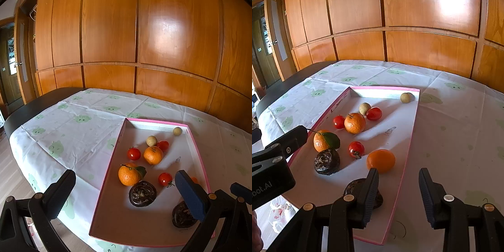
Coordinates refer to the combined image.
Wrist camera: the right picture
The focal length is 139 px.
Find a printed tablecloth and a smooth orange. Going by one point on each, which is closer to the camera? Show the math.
Printed tablecloth: pixel (480, 135), depth ≈ 24.8 cm
Smooth orange: pixel (381, 160), depth ≈ 17.9 cm
Compare the depths: 17.9 < 24.8
Closer to the camera: smooth orange
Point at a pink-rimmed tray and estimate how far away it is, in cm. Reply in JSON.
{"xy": [408, 135], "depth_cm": 24.6}
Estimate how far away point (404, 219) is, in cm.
15.3
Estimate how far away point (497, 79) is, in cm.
36.9
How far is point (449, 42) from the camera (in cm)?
38.3
